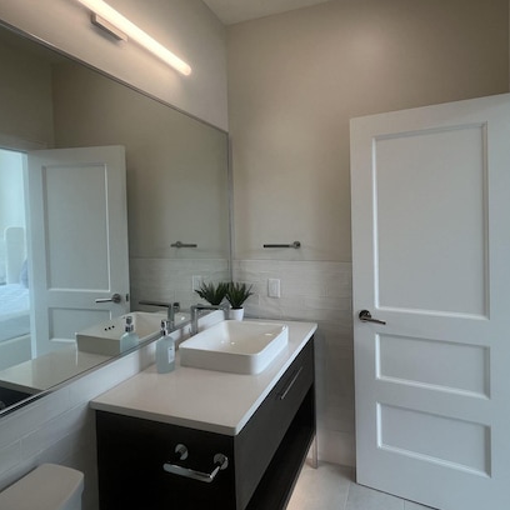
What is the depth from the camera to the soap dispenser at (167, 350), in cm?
126.9
